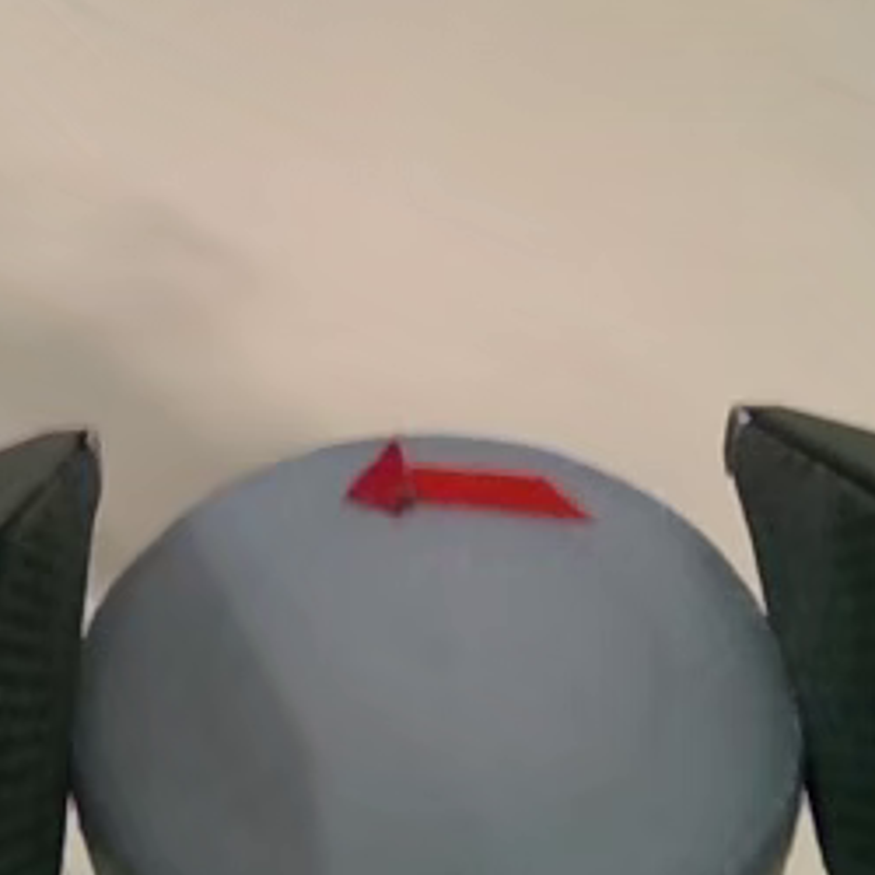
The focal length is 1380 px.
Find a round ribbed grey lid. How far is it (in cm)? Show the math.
Position in the image: (439, 778)
Endpoints: (75, 766), (799, 766)
Span in the image = 799 - 75 = 724 px
Real span ≈ 4.3 cm
Depth = focal length · real span / span in the image = 1380 · 4.3 / 724 = 8.2 cm
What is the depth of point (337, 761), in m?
0.08
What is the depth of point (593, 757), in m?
0.08
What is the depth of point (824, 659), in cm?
8.4
